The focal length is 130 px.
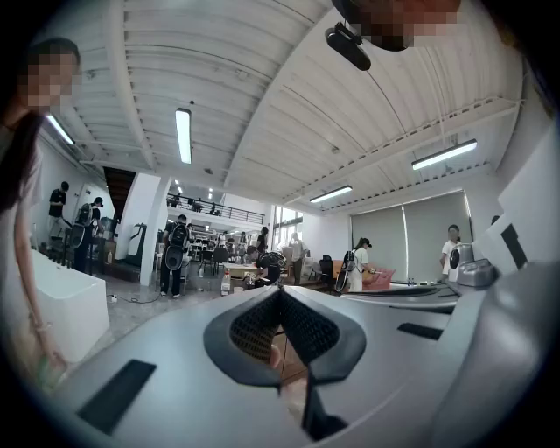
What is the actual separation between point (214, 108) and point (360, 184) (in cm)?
347.1

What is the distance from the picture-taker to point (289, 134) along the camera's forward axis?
6.128 feet

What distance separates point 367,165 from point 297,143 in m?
1.349

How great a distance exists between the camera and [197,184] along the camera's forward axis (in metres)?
3.140

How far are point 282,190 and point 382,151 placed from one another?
8.929 feet

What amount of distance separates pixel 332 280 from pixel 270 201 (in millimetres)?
3444

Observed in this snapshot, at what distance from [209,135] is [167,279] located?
2.966m

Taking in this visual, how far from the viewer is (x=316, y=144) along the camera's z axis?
2026 millimetres

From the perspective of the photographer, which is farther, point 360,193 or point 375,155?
point 360,193

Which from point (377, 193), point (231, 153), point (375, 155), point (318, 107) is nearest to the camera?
point (318, 107)

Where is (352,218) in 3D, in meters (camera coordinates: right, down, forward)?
(2.647, -0.174, 4.486)

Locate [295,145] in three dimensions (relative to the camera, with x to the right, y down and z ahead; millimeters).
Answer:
(270, -1354, 2108)

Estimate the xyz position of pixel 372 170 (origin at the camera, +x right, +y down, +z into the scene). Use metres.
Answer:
(1.997, -1.146, 2.407)

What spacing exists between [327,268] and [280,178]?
3425 mm

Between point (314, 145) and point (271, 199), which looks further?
point (271, 199)

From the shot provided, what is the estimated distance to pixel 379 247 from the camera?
369.6 cm

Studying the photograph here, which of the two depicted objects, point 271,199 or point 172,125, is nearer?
point 172,125

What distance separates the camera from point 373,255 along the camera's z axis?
3805 millimetres

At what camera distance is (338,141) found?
1.868 metres

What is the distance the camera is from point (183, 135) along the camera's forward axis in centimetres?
145.8

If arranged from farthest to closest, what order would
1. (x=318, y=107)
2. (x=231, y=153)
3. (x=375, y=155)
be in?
(x=231, y=153)
(x=375, y=155)
(x=318, y=107)

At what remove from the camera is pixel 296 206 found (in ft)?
15.284

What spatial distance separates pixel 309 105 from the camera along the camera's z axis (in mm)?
1336
